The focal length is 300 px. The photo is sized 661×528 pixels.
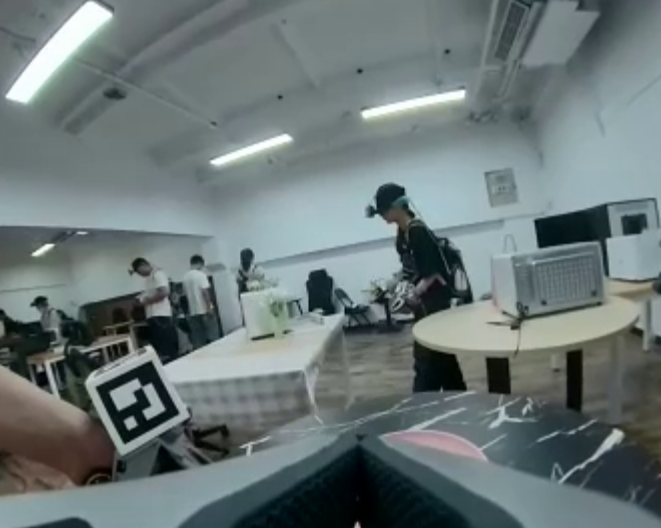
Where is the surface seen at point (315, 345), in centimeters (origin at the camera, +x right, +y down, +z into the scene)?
(-7.0, 36.4, 132.7)

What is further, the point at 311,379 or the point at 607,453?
the point at 311,379

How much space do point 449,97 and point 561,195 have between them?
6.717ft

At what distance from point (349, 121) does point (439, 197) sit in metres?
1.80

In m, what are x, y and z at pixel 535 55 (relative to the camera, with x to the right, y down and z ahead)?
(1.901, -2.070, 2.246)

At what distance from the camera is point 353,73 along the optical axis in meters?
3.44

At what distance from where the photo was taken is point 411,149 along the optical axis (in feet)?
14.92

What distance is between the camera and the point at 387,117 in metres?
4.31

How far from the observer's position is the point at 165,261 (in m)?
5.21

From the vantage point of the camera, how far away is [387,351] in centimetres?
355.5

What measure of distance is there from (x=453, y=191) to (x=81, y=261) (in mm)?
6153

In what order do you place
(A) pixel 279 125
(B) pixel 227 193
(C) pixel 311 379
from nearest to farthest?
1. (C) pixel 311 379
2. (A) pixel 279 125
3. (B) pixel 227 193

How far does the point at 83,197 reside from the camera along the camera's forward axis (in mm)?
3327

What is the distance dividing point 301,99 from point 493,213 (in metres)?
3.23

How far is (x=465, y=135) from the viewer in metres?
4.28

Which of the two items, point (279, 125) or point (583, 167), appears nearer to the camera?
point (583, 167)

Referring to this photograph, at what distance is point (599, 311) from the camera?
91.2 centimetres

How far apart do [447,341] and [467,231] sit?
383.5 cm

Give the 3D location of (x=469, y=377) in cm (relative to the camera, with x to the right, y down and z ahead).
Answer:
(117.0, 94.7, 227.5)

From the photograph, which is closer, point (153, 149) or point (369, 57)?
point (369, 57)

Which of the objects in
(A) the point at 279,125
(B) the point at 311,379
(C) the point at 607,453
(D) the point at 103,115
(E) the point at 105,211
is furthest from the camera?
(A) the point at 279,125

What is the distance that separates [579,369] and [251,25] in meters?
3.41

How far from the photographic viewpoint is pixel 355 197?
4.87m
